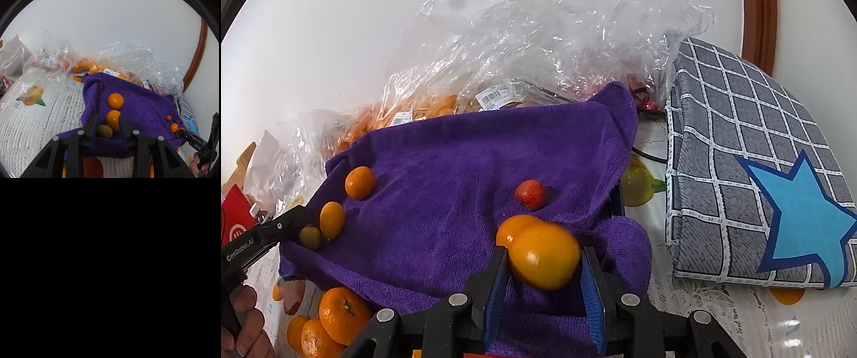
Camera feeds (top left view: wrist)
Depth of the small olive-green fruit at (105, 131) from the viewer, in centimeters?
12.2 centimeters
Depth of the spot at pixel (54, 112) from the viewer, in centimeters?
14.0 centimeters
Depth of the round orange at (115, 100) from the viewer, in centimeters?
18.9 centimeters
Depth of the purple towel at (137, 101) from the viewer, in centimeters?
26.3 centimeters
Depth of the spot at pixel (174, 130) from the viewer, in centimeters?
18.7 centimeters
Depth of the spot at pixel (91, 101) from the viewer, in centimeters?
15.3 centimeters
